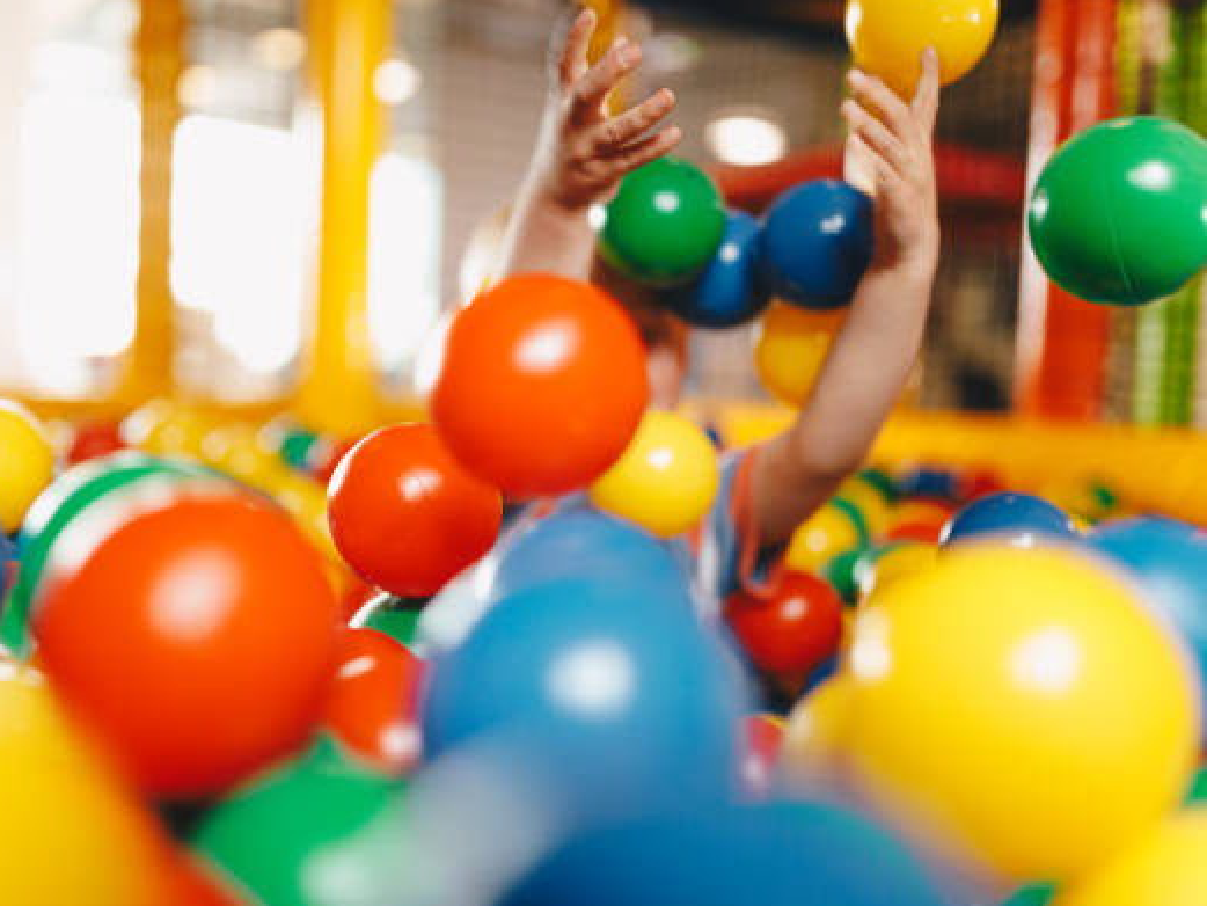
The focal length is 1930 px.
the depth at the blue plastic ball seen at (594,689)?
40.8 cm
I'm curious how wide the red plastic ball seen at (193,638) is.
6.2 cm
How wide does the yellow plastic ball seen at (1018,712) measure?
7.0 cm
